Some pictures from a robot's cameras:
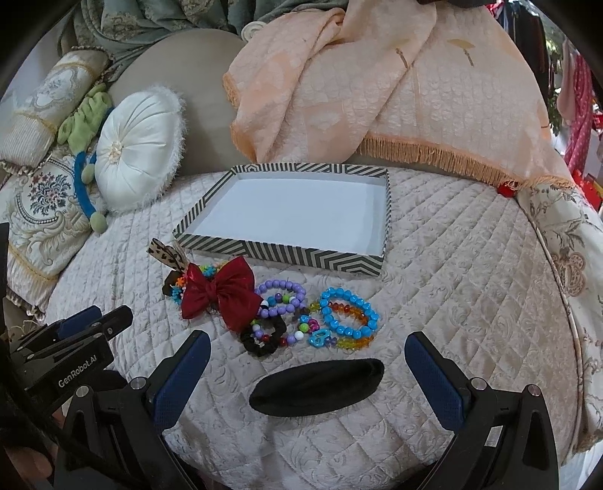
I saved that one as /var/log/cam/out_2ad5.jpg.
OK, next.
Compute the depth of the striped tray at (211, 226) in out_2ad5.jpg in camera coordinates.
388 mm
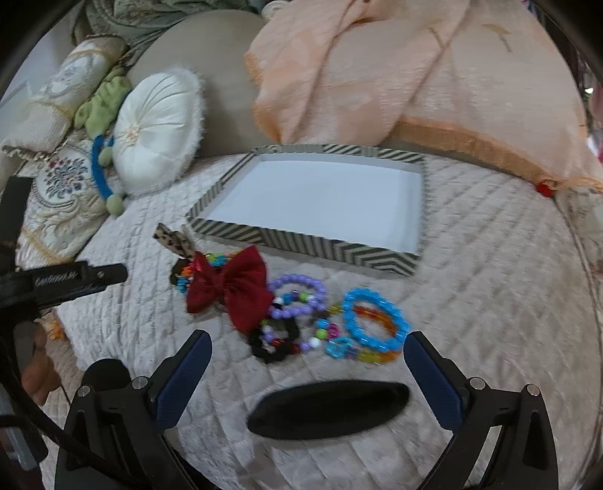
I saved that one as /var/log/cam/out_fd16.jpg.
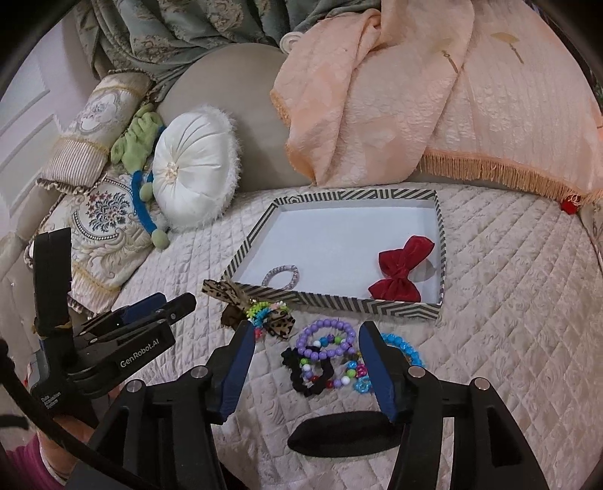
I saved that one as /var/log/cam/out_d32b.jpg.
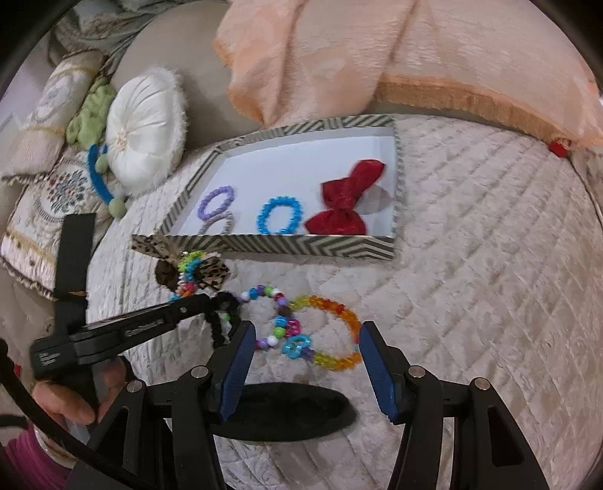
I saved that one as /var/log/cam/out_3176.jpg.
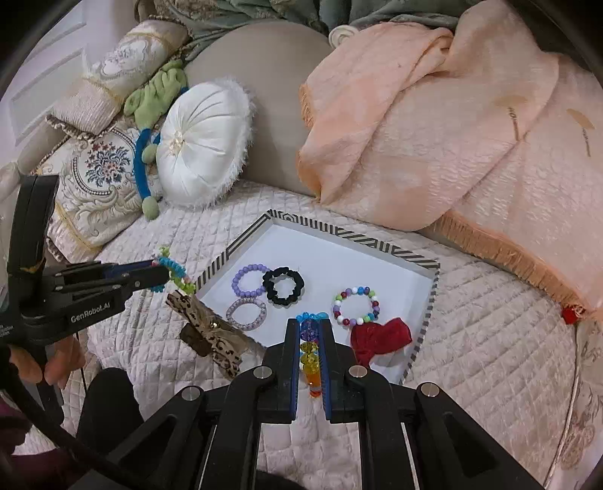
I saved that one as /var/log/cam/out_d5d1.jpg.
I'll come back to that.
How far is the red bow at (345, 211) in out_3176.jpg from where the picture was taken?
218 mm
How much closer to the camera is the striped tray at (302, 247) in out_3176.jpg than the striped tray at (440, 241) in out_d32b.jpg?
65 mm
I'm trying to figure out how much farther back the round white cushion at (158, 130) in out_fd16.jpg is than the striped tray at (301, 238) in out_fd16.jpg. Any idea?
168 mm
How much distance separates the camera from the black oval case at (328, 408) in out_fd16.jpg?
129 mm
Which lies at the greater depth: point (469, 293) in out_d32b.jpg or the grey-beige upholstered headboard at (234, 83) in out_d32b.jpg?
the grey-beige upholstered headboard at (234, 83) in out_d32b.jpg
